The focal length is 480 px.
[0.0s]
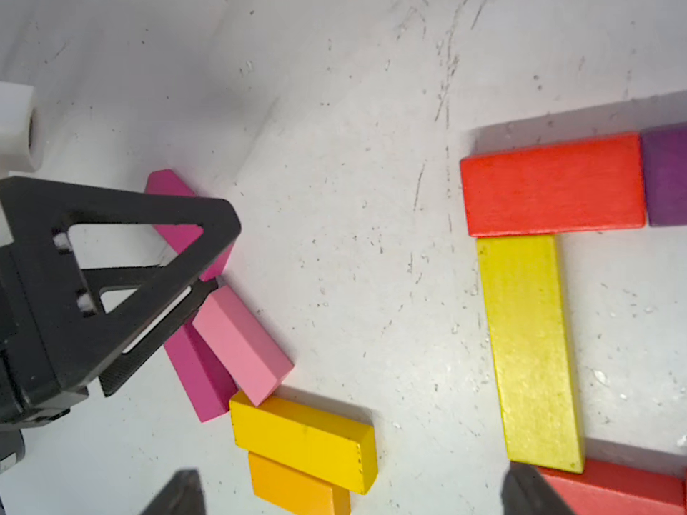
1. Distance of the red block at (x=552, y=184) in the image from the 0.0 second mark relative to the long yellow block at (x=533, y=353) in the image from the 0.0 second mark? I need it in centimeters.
I'd say 6.2 cm.
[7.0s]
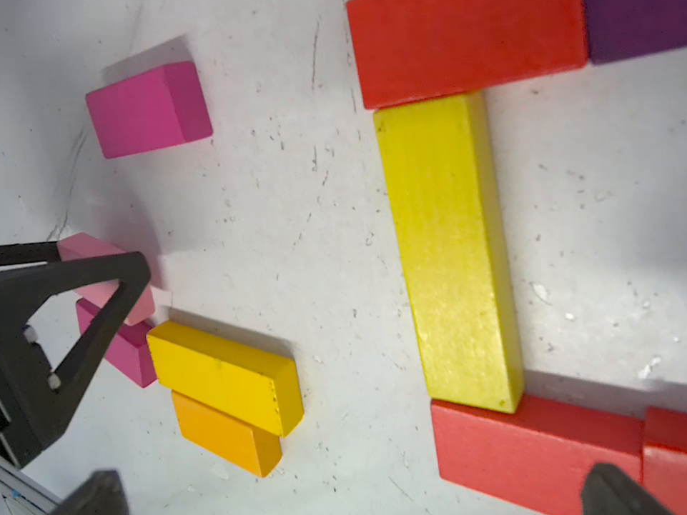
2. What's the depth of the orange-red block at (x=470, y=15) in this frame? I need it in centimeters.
It's about 11.6 cm away.
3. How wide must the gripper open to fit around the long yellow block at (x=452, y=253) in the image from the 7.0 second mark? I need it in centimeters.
That'd be about 3.1 cm.
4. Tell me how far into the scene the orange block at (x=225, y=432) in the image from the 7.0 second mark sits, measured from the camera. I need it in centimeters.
Depth: 23.9 cm.
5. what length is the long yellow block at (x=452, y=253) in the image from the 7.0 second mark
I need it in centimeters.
It comes to about 8.9 cm.
